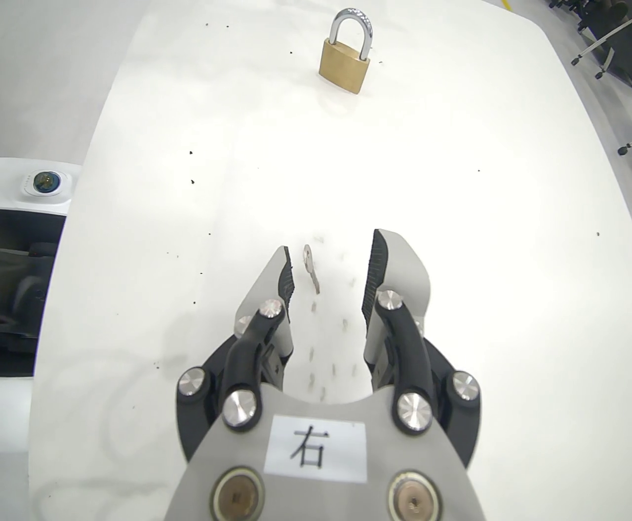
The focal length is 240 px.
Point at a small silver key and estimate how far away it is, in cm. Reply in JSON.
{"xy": [309, 268], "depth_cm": 17.2}
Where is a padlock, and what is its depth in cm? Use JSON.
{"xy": [348, 62], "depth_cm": 20.7}
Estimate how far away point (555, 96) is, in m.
0.298
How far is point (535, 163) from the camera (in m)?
0.248
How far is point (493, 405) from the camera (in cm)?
16.4
